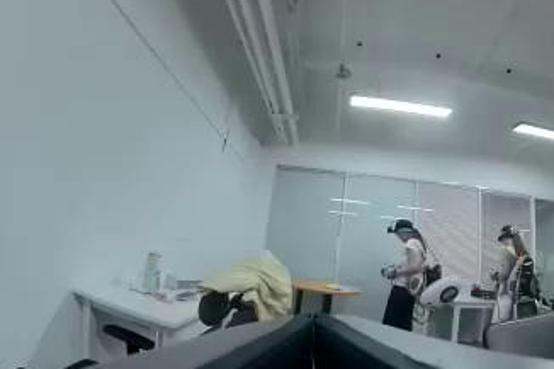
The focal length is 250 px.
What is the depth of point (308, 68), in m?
3.347
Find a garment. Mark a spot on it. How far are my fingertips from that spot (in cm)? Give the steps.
Where the fingertips would meet: at (329, 310), depth ≈ 11.0 cm
Garment: at (262, 278), depth ≈ 68.1 cm
Forward = object depth − fingertip depth = 68.1 − 11.0 = 57.1 cm
Right of the fingertips ≈ -14.4 cm
Down from the fingertips ≈ 18.3 cm
Straight-line distance = √(forward² + right² + down²) = √(57.1² + (-14.4)² + 18.3²) = 61.7 cm
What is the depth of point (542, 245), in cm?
350.9
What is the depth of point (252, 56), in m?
2.114
